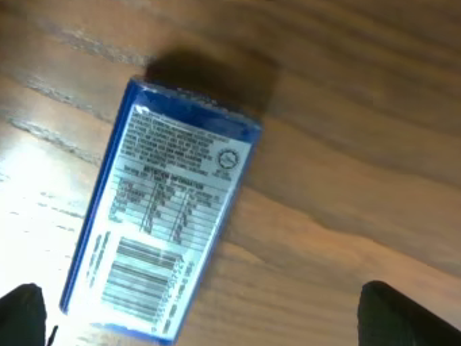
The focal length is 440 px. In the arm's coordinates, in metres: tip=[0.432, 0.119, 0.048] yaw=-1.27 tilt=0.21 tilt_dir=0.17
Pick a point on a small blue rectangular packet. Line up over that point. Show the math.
Small blue rectangular packet: pixel (161, 219)
Spot straight below the gripper: (192, 250)
Gap right in the image ≈ -0.008 m
Gap up in the image ≈ 0.010 m
Image right, in the arm's axes = (cos(yaw), sin(yaw)) = (cos(-1.27), sin(-1.27)) = (0.296, -0.955)
Image up, in the arm's axes = (-sin(yaw), cos(yaw)) = (0.955, 0.296)
Move = gap right × image right + gap up × image up = -0.008 × (0.296, -0.955) + 0.010 × (0.955, 0.296) = (0.007, 0.011) m
Target = tip + move = (0.432, 0.119) + (0.007, 0.011) = (0.439, 0.130) m
Length of the move = √(0.007² + 0.011²) = 0.013 m
Lined up to begin with (within 0.02 m)? 0.013 < 0.02, so yes
